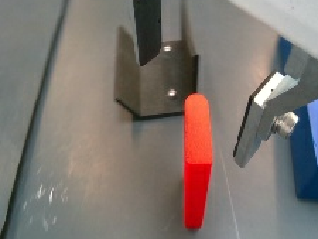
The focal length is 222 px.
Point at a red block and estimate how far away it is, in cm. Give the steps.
Pixel: (197, 160)
Endpoints: (184, 161), (212, 161)
Span in the image = 212 - 184 = 28 px
Real span ≈ 2.0 cm
Depth = focal length × real span / span in the image = 222 × 2.0 / 28 = 15.9 cm
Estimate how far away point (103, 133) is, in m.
0.298
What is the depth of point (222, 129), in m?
0.299
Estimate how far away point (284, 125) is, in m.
0.118
